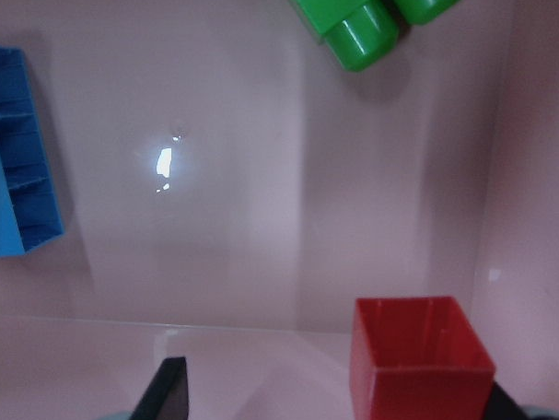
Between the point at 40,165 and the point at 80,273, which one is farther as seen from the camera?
the point at 80,273

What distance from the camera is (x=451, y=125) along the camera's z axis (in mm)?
201

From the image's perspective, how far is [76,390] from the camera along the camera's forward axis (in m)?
0.199

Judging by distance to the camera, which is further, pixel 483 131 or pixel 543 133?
pixel 483 131

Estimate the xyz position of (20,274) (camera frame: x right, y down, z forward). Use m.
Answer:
(-0.146, 0.037, 0.242)

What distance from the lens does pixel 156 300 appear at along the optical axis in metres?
0.239

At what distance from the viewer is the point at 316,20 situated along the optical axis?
165 mm

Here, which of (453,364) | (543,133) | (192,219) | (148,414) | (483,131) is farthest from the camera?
(192,219)

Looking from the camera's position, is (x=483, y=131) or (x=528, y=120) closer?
(x=528, y=120)

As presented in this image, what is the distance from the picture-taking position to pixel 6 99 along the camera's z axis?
0.202 m

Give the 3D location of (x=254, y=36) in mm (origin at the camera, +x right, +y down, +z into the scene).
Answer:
(-11, -80, 198)

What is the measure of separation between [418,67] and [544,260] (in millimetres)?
98

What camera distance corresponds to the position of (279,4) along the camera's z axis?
0.194 metres

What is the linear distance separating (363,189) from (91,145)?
139 mm

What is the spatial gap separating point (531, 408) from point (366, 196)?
0.110 metres

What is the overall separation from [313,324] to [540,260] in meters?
0.116

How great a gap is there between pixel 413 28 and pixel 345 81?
0.037 metres

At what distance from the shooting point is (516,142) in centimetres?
18.5

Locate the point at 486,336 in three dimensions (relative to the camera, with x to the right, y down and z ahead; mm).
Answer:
(101, 62, 208)

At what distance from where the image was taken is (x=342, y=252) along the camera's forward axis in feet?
0.729

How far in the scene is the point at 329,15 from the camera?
0.538 ft

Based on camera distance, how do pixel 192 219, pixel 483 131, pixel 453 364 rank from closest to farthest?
pixel 453 364
pixel 483 131
pixel 192 219

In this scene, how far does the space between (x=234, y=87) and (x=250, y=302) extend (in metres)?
0.113
